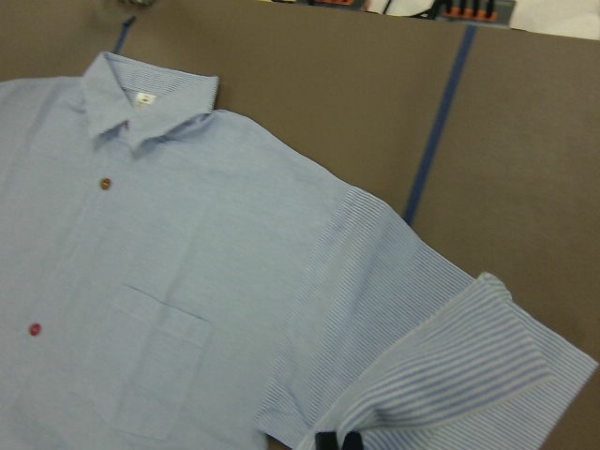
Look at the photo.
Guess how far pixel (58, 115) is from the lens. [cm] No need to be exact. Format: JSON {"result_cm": 53}
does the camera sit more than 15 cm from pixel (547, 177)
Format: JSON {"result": true}
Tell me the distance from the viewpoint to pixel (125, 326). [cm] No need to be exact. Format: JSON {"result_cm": 42}
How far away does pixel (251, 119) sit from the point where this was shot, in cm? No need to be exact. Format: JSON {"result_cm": 45}
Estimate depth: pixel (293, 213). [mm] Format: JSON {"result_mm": 405}
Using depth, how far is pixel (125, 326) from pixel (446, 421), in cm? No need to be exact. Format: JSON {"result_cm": 34}
